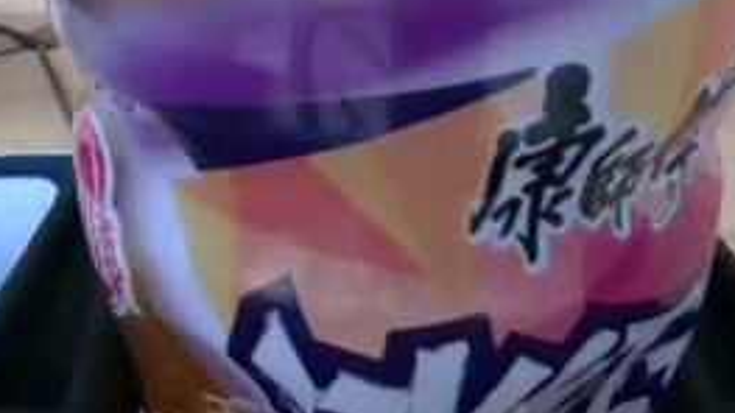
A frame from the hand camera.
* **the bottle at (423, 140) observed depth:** 64 mm
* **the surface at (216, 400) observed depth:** 79 mm
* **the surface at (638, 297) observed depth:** 77 mm
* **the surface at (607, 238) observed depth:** 72 mm
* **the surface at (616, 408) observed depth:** 83 mm
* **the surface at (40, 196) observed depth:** 325 mm
